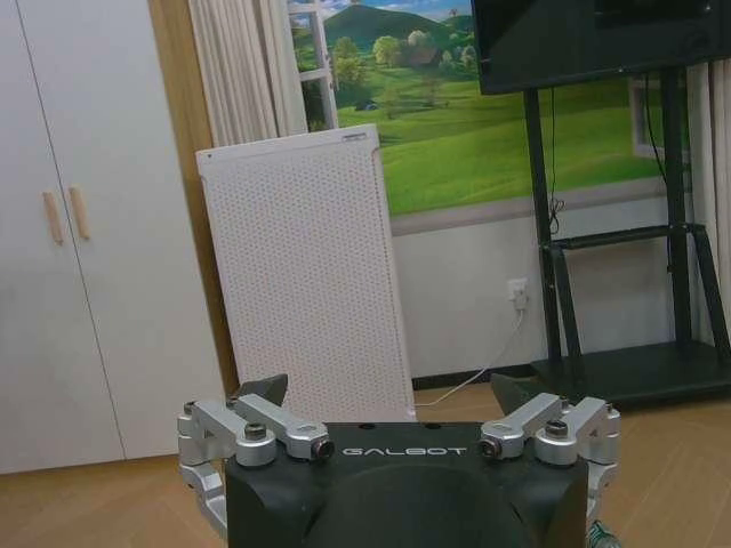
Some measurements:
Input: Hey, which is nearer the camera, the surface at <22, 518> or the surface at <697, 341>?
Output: The surface at <22, 518>.
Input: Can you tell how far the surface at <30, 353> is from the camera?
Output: 1.51 m.
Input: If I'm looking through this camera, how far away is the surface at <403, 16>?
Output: 1.76 m.
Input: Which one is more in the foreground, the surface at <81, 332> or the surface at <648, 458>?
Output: The surface at <648, 458>.
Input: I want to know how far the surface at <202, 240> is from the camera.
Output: 1.48 m.
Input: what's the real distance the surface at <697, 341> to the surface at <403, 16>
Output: 1.77 m.
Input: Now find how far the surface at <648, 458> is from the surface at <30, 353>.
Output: 1.98 m.
